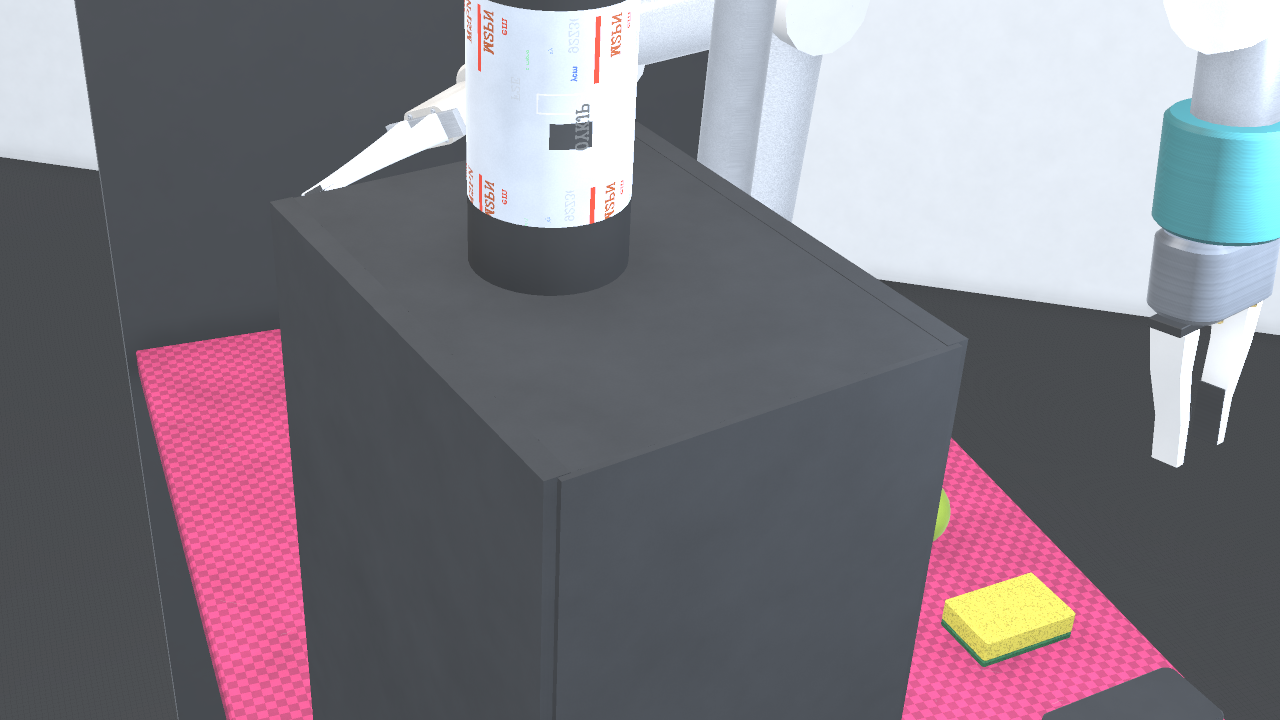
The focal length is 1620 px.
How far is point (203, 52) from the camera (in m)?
1.572
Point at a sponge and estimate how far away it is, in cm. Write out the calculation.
Pixel: (1007, 619)
Endpoints: (954, 637), (1061, 600)
Size in the image = sqrt((1061 - 954)^2 + (637 - 600)^2) = 113 px
Actual size ≈ 9.9 cm
Depth = focal length * actual size / size in the image = 1620 * 9.9 / 113 = 141.9 cm
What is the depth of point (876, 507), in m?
0.847
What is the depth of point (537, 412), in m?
0.754
